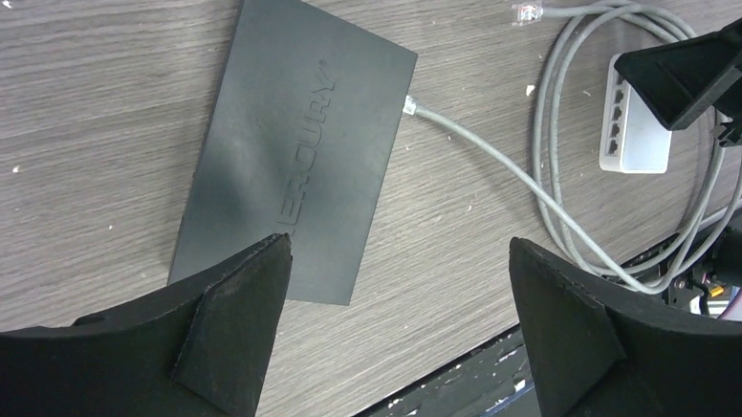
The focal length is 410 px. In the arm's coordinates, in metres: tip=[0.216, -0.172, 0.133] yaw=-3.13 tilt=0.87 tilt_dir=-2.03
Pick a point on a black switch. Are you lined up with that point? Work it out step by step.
Black switch: pixel (296, 161)
Going straight down, the gripper lands at: (320, 205)
Gap right in the image: about -0.014 m
Gap up in the image: about 0.025 m
Image right, in the arm's axes = (cos(yaw), sin(yaw)) = (cos(-3.13), sin(-3.13)) = (-1.000, -0.012)
Image up, in the arm's axes = (-sin(yaw), cos(yaw)) = (0.012, -1.000)
Move = gap right * image right + gap up * image up = -0.014 * (-1.000, -0.012) + 0.025 * (0.012, -1.000) = (0.014, -0.025) m
Target = tip + move = (0.216, -0.172) + (0.014, -0.025) = (0.230, -0.197) m
Length of the move = sqrt(0.014^2 + (-0.025)^2) = 0.029 m
Lined up (within 0.02 m)? 0.029 >= 0.02, so no
